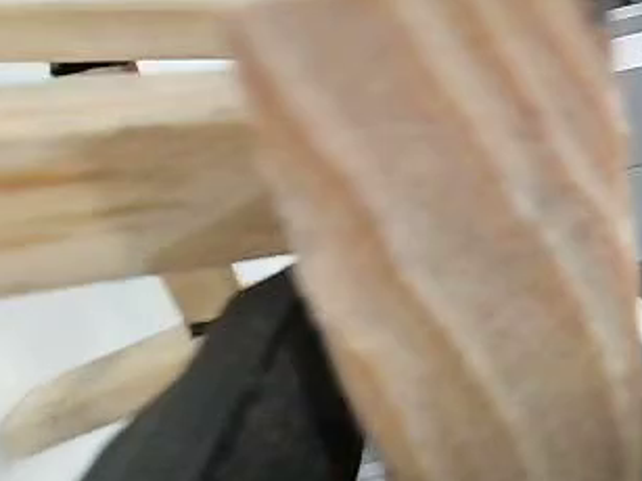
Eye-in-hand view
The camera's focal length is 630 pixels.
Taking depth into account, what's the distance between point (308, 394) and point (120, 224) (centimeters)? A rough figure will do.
4 centimeters

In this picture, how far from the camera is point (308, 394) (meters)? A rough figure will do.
0.07 meters

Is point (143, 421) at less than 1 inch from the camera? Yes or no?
no

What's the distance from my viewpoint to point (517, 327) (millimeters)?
71 millimeters

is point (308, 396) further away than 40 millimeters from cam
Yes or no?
yes

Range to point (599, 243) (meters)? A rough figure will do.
0.07 meters

